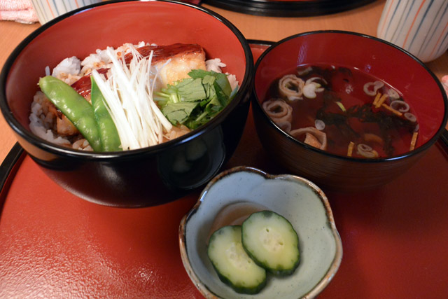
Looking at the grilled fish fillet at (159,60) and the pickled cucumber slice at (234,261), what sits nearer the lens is the pickled cucumber slice.
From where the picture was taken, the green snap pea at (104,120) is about 0.241 meters away.
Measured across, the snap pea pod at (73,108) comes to 0.013 meters.
